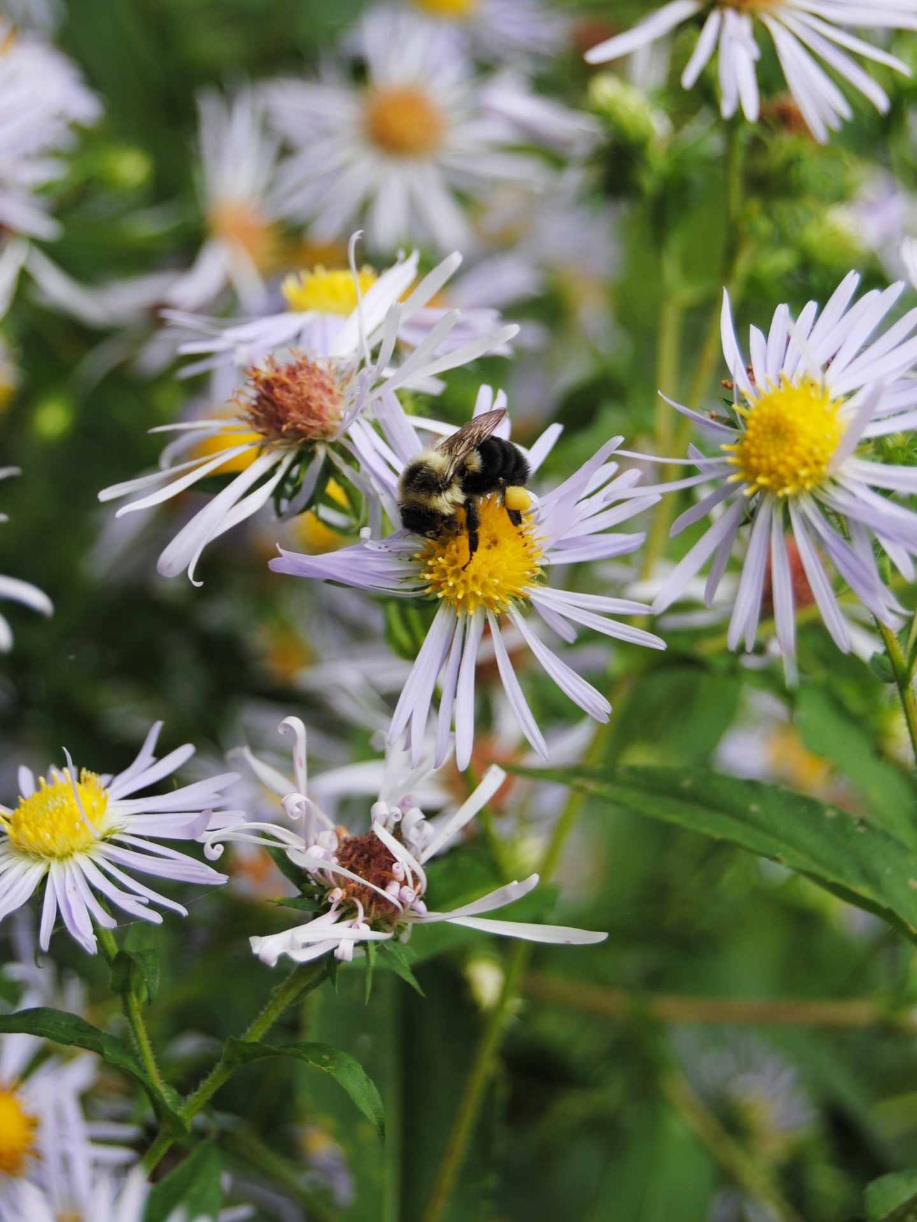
- How far does the pale purple aster flower at (293, 428) extend at its longest in m? Tell me briefly.
- My estimate is 0.034 meters.
- What's the depth of the pale purple aster flower at (293, 428) in this frame in m? Tell me briefly.
- It's 0.139 meters away.
